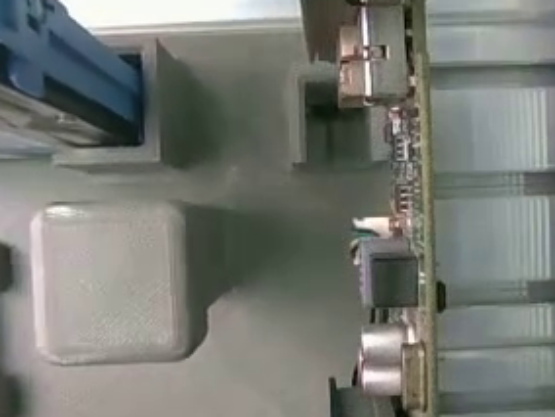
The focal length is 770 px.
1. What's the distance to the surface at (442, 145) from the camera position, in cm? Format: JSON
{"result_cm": 27.9}
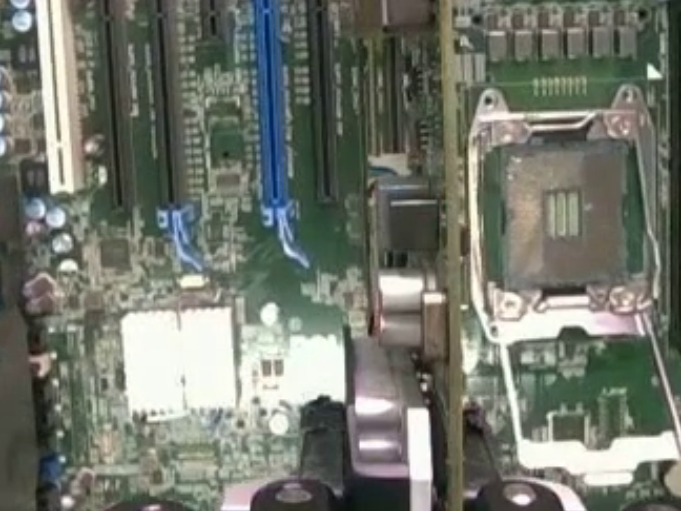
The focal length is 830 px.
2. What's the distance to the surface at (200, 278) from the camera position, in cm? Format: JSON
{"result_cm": 33.7}
